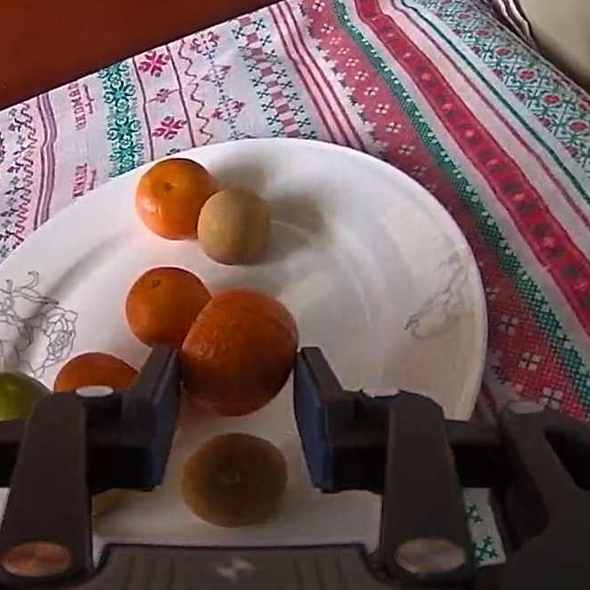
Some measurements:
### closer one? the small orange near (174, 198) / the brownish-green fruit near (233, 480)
Of the brownish-green fruit near (233, 480) and the small orange near (174, 198), the one nearer the lens is the brownish-green fruit.

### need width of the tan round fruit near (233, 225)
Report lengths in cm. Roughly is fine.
From the image, the width of the tan round fruit near (233, 225) is estimated at 3 cm.

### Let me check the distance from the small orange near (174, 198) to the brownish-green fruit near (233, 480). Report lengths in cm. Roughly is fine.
A string stretched from the small orange near (174, 198) to the brownish-green fruit near (233, 480) would measure 12 cm.

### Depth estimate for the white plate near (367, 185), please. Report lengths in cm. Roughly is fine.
The white plate near (367, 185) is at a depth of 25 cm.

